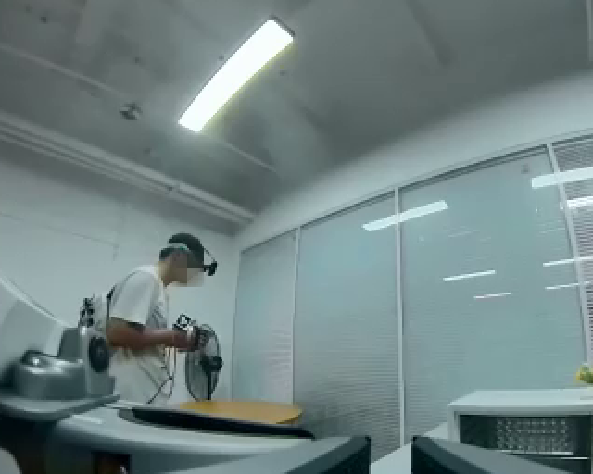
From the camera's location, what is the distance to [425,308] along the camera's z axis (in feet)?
5.041

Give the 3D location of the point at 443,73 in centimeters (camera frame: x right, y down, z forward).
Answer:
(112.9, -146.7, 209.4)

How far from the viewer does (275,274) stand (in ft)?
9.607

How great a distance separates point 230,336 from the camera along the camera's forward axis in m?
3.263

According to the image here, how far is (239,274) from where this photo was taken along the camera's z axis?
3549mm

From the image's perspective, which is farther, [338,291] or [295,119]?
[295,119]

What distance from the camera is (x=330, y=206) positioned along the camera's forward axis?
258.3 cm

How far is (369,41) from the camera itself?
2292 millimetres

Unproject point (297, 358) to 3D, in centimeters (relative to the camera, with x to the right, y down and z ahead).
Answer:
(-3.0, 102.1, 228.7)

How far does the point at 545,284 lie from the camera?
103.4cm

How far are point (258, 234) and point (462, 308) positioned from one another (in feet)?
8.361

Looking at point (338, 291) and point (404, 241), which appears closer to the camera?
point (404, 241)

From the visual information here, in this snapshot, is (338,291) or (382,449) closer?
(382,449)

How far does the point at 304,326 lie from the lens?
2330mm

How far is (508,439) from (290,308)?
2167 millimetres

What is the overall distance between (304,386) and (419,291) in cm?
125.7

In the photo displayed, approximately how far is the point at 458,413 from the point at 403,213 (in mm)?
1600

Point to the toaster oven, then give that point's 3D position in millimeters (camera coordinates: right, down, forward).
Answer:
[543, 434], at (657, 532, 440)
